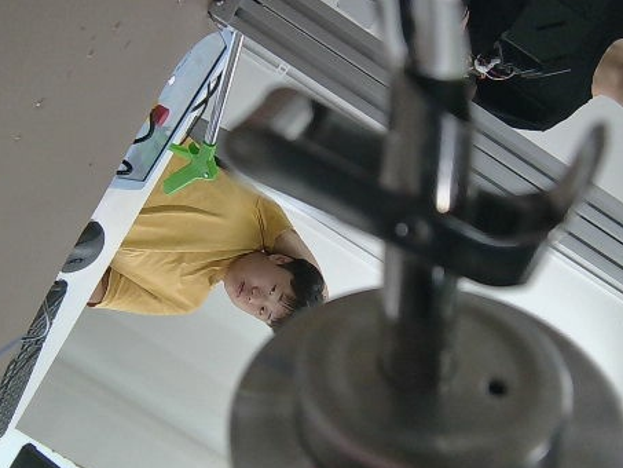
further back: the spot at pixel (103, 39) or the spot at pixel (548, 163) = spot at pixel (548, 163)
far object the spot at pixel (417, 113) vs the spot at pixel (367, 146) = spot at pixel (367, 146)
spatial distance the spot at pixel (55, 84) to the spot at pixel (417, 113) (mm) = 322
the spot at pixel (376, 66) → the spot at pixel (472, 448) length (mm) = 445
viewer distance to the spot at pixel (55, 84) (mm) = 391
